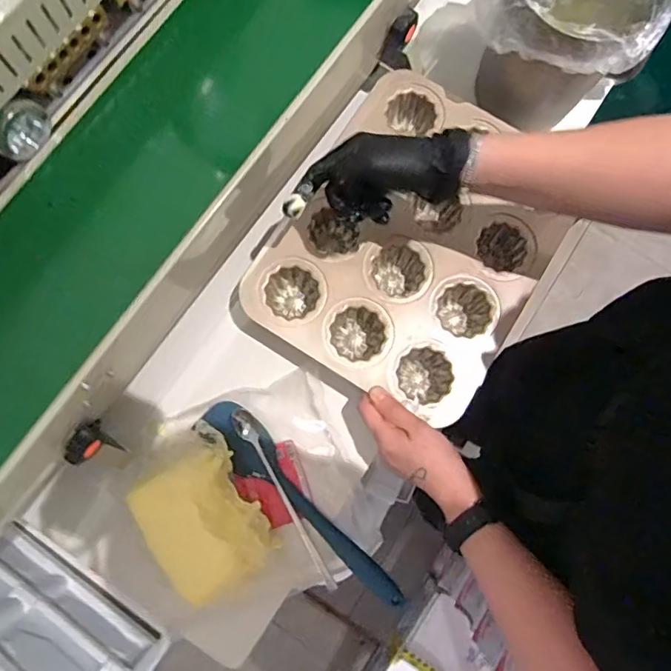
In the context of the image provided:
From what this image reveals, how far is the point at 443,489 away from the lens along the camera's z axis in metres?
0.463

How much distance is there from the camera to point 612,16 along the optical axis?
0.433 metres

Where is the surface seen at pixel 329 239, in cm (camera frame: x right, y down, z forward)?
(-0.7, -10.6, 57.4)

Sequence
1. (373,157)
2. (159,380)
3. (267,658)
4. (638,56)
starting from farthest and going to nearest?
(267,658), (159,380), (638,56), (373,157)

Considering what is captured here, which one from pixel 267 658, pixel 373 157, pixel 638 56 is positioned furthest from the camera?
pixel 267 658

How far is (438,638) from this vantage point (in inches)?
44.58

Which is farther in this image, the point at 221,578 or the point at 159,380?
the point at 159,380

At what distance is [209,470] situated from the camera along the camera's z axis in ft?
1.616

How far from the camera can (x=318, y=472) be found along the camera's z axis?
54.2 cm

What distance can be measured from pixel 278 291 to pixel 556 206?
28.9cm

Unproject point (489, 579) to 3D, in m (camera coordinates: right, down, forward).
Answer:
(0.124, 0.196, 0.419)

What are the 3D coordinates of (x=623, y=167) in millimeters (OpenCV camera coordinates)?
(205, -120, 371)

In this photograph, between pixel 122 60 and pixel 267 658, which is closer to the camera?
pixel 122 60

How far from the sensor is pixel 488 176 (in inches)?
16.03

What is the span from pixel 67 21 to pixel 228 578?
18.93 inches

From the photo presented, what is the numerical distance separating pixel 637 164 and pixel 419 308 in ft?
0.729

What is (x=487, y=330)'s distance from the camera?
525mm

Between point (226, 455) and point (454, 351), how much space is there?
0.246 meters

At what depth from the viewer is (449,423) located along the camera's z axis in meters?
0.505

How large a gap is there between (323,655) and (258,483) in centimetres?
89.8

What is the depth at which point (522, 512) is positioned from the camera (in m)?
0.421

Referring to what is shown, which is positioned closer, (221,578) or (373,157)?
(373,157)

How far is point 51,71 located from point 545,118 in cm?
46.8
